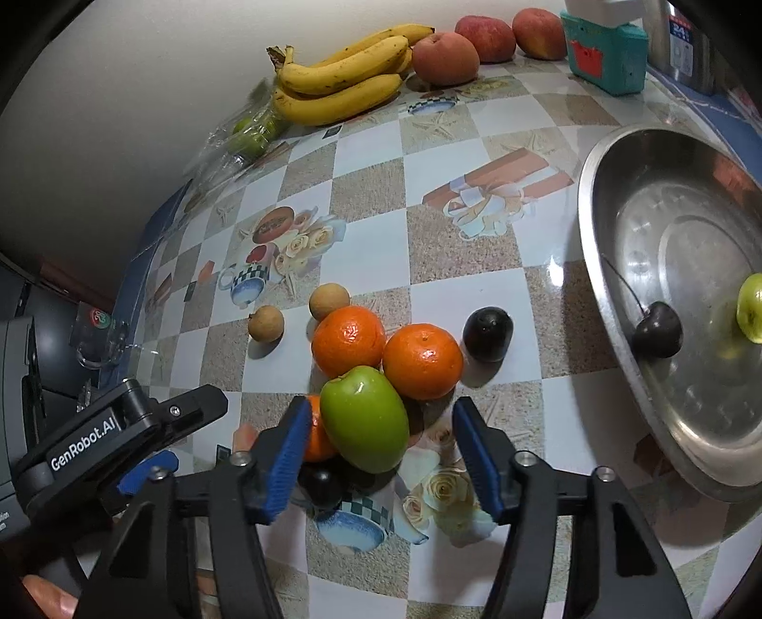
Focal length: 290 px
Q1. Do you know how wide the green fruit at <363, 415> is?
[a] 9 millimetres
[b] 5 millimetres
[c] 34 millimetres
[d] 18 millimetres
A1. c

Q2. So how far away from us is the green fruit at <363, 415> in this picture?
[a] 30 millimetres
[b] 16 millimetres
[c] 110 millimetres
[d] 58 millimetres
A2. c

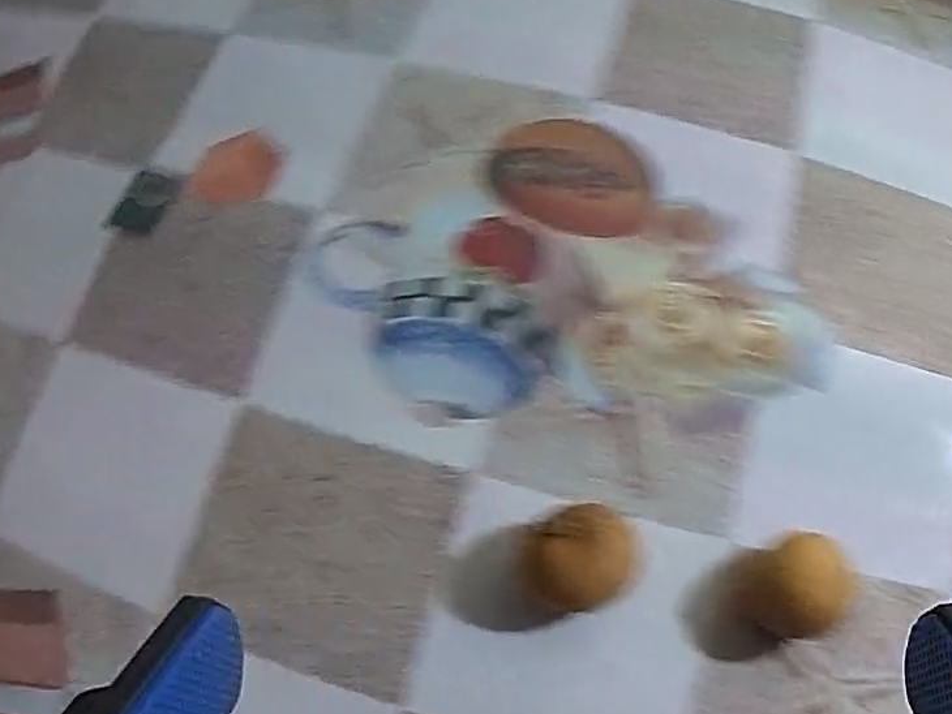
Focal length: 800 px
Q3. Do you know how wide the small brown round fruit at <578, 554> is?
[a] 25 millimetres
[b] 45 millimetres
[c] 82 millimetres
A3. a

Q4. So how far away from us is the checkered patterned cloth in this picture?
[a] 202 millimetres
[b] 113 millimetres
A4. a

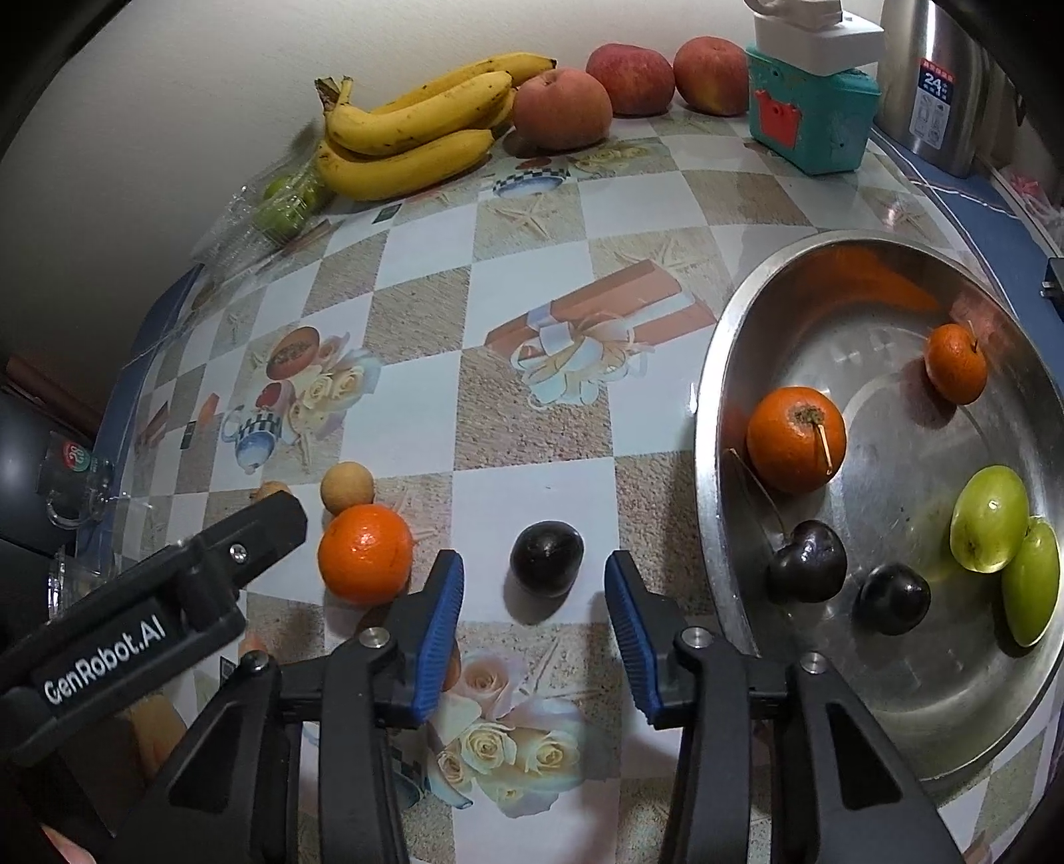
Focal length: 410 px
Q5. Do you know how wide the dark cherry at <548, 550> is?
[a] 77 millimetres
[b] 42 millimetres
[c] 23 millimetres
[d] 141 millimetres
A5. c

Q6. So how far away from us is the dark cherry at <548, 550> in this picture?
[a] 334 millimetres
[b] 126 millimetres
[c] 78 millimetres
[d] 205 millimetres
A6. b

